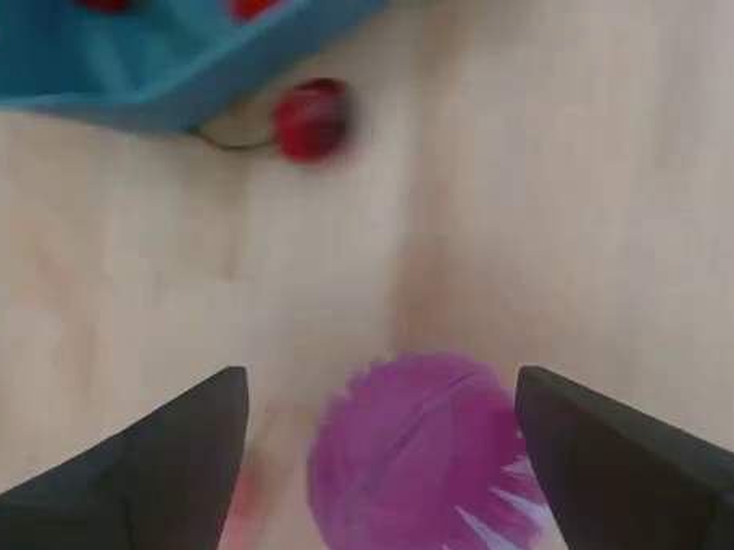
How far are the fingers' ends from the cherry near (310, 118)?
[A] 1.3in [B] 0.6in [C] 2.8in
[C]
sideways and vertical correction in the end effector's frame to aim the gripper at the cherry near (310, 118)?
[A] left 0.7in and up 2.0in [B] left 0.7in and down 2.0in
[A]
